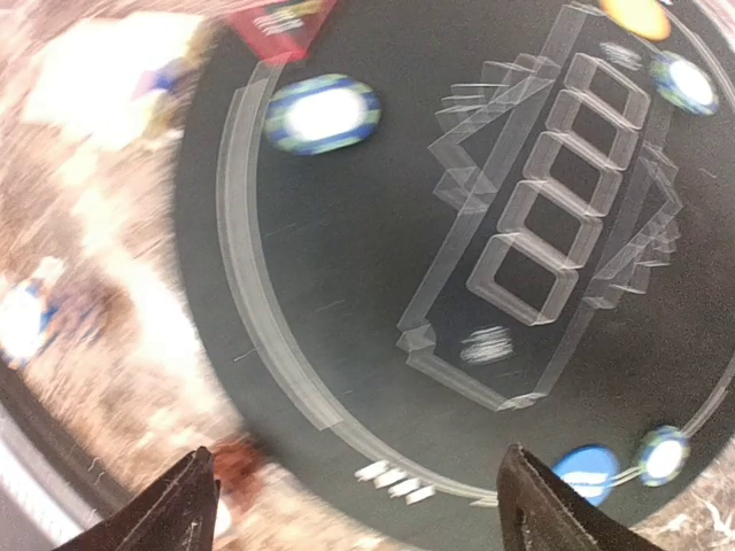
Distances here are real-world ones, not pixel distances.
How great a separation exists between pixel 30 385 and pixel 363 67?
32.5cm

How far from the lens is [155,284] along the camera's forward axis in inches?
8.44

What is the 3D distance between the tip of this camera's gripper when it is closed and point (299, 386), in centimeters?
11.8

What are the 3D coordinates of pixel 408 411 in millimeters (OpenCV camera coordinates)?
(28, 73, 203)

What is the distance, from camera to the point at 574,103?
0.201 metres

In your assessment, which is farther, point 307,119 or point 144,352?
point 144,352

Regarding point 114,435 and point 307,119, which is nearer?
point 307,119

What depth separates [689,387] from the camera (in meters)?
0.193

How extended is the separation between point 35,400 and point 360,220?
0.904 feet

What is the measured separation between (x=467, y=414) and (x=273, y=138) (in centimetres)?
18.9

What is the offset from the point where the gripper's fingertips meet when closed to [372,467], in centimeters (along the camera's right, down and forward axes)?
(0.8, 5.6, 11.0)

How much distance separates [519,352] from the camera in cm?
20.1

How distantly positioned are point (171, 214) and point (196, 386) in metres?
0.103

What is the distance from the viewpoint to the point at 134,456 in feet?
0.700

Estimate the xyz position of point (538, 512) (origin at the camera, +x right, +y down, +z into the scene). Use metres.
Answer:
(0.041, 0.054, 0.072)

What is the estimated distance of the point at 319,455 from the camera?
0.205m

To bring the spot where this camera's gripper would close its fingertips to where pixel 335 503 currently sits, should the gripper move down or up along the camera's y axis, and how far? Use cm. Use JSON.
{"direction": "down", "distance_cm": 8.1}

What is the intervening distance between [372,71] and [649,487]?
32.9 cm

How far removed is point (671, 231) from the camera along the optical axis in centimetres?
19.6

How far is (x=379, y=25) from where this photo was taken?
0.208m

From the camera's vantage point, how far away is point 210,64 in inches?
8.44

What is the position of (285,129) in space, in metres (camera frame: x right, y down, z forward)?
(-0.038, -0.078, 0.197)

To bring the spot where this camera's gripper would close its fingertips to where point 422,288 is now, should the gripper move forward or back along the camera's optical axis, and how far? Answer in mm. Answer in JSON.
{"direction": "forward", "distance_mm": 111}

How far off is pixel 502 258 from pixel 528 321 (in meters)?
0.038
